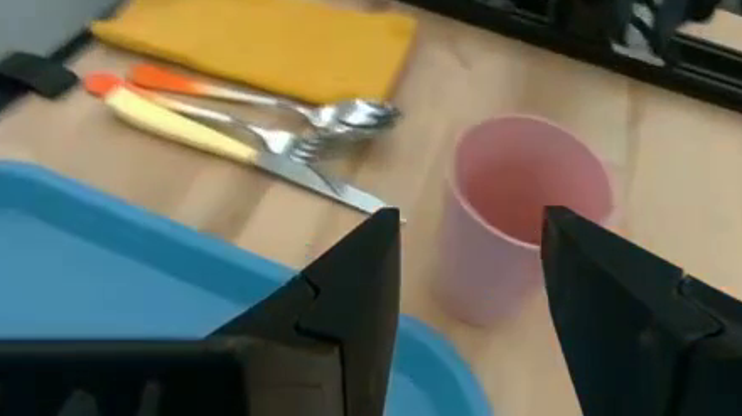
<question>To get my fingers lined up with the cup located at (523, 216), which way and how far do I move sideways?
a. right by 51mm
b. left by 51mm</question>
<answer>a</answer>
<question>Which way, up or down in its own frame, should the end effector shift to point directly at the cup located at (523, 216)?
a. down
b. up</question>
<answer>a</answer>
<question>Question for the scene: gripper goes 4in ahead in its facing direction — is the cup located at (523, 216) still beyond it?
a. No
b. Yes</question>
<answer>b</answer>
